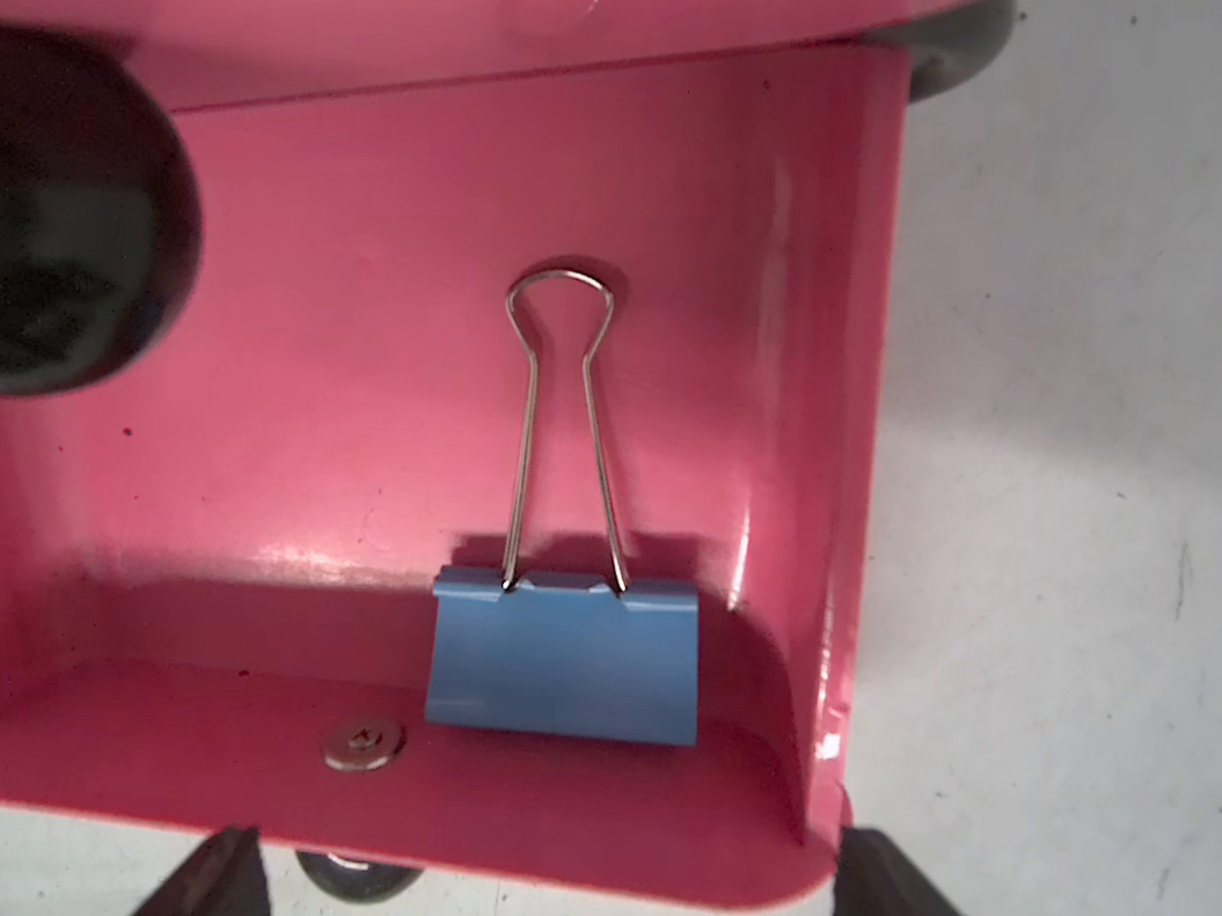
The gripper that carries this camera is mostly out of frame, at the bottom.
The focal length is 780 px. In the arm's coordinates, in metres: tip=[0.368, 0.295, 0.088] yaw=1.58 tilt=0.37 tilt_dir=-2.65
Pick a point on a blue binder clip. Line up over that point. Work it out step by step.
Blue binder clip: pixel (557, 652)
Spot straight below the gripper: (605, 680)
Gap right in the image ≈ -0.010 m
Gap up in the image ≈ 0.004 m
Image right, in the arm's axes = (cos(yaw), sin(yaw)) = (cos(1.58), sin(1.58)) = (-0.009, 1.000)
Image up, in the arm's axes = (-sin(yaw), cos(yaw)) = (-1.000, -0.009)
Move = gap right × image right + gap up × image up = -0.010 × (-0.009, 1.000) + 0.004 × (-1.000, -0.009) = (-0.004, -0.010) m
New position = tip + move = (0.368, 0.295) + (-0.004, -0.010) = (0.364, 0.285) m
Distance to move = √((-0.004)² + (-0.010)²) = 0.011 m
Lined up to begin with (within 0.02 m)? 0.011 < 0.02, so yes
